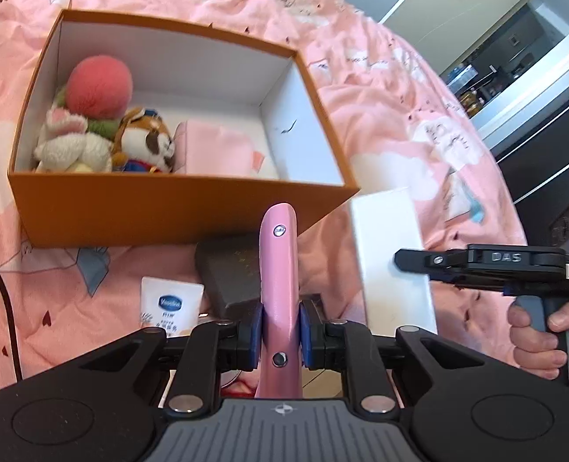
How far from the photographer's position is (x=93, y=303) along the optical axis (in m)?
0.25

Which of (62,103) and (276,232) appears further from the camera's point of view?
(62,103)

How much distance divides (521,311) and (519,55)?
5481 millimetres

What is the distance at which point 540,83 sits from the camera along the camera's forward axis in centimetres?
216.6

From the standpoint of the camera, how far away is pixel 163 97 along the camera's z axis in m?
0.38

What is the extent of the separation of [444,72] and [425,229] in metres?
2.61

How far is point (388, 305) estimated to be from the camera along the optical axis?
25.7cm

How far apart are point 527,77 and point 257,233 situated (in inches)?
141.97

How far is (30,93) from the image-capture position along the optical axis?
17.9cm

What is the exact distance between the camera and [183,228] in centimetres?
28.6

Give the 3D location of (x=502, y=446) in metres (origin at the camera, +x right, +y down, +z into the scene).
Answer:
(0.040, 0.040, 0.040)

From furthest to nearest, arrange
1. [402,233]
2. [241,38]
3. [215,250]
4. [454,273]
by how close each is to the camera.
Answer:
[241,38] > [215,250] > [402,233] > [454,273]

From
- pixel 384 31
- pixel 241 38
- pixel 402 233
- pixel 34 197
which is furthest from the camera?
pixel 384 31

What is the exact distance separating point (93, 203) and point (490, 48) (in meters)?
5.22

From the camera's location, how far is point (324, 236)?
1.374 ft

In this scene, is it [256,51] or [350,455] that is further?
[256,51]

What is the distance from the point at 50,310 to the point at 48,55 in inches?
9.19

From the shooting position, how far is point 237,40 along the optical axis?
341mm

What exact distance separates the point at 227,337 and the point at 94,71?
0.31 m

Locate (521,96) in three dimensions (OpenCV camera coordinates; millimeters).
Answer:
(2327, -1314, 2384)

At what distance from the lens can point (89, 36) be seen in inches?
10.37

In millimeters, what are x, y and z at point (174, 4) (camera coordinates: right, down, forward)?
(-210, -436, 494)

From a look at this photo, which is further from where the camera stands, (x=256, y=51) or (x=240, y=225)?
(x=256, y=51)
